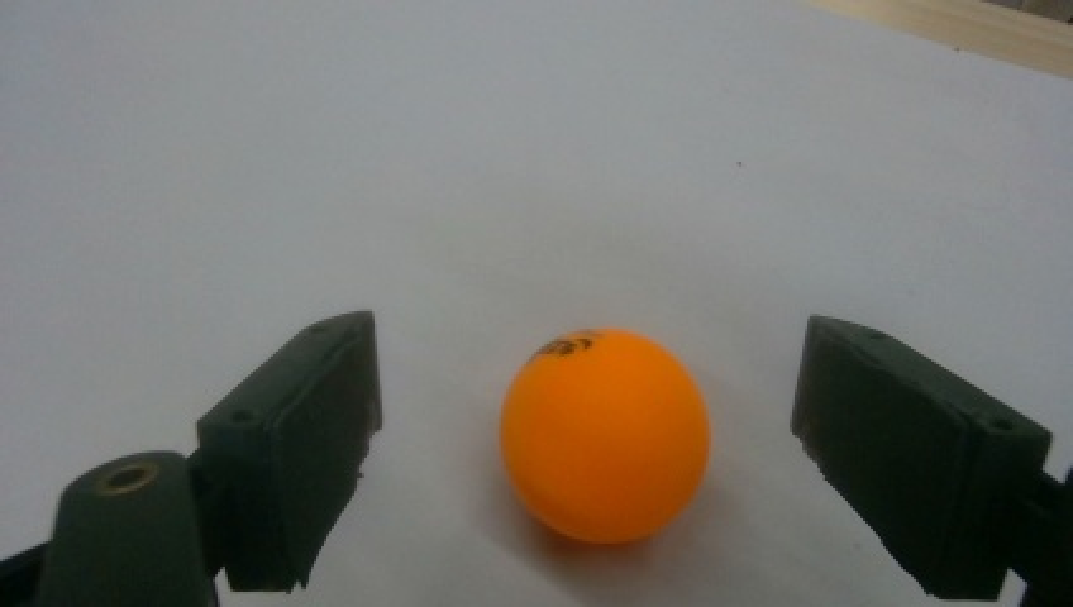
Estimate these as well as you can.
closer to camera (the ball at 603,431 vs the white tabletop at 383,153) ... The ball
